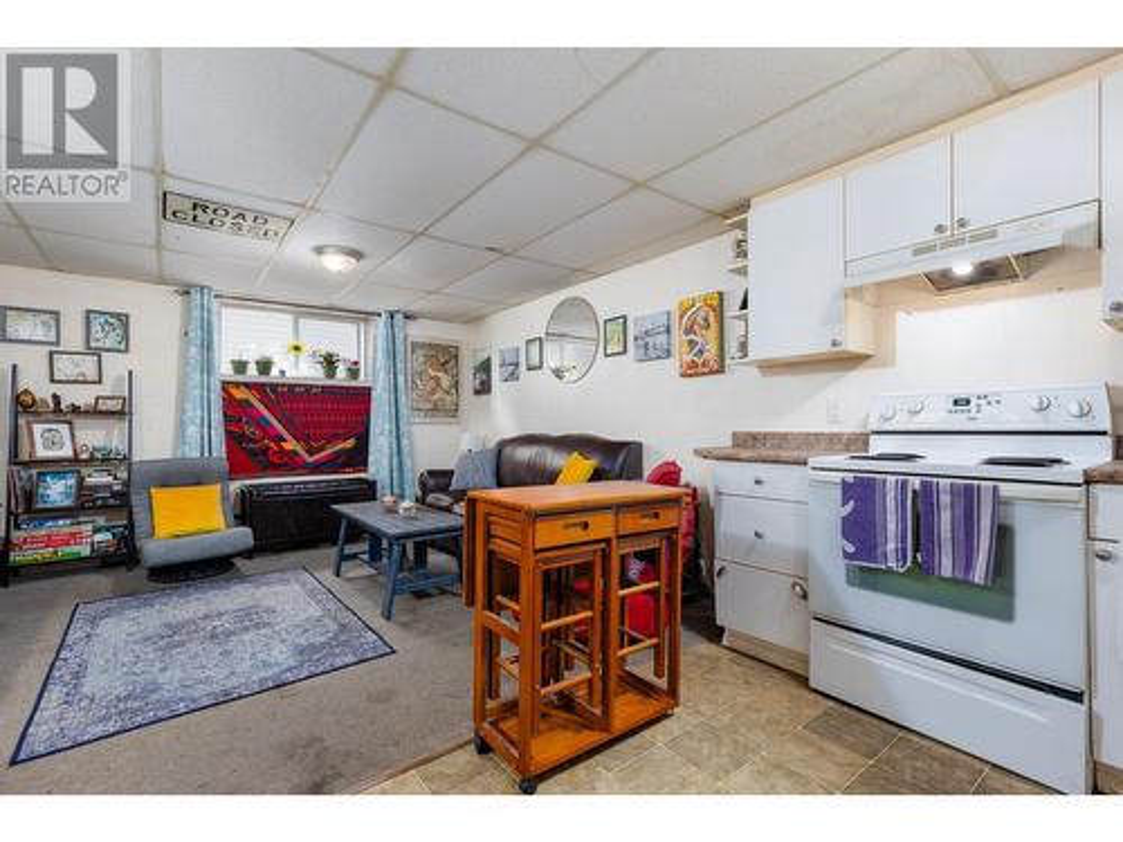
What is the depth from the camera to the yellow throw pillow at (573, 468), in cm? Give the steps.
Edges: (576, 451), (561, 485)
Physical size parallel to the image plane ≈ 26.0 cm
Size in the image = sqrt((576 - 561)^2 + (485 - 451)^2) = 37 px
Focal length ≈ 520 px
Depth = focal length * physical size / size in the image = 520 * 26.0 / 37 = 365.4 cm
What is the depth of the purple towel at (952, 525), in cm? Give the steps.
Edges: (958, 480), (958, 581)
Physical size parallel to the image plane ≈ 32.7 cm
Size in the image = 581 - 480 = 101 px
Depth = focal length * physical size / size in the image = 520 * 32.7 / 101 = 168.4 cm
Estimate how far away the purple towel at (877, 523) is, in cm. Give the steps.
Edges: (878, 475), (878, 570)
Physical size parallel to the image plane ≈ 34.0 cm
Size in the image = 570 - 475 = 95 px
Depth = focal length * physical size / size in the image = 520 * 34.0 / 95 = 186.1 cm
